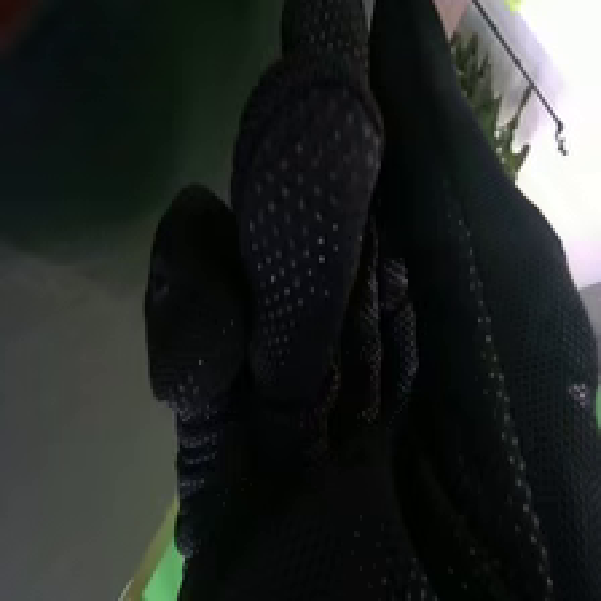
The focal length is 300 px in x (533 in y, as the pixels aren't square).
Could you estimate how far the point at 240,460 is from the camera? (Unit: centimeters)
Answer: 6.9
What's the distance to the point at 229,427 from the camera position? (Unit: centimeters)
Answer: 7.0
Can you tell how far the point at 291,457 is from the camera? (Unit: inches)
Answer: 2.6
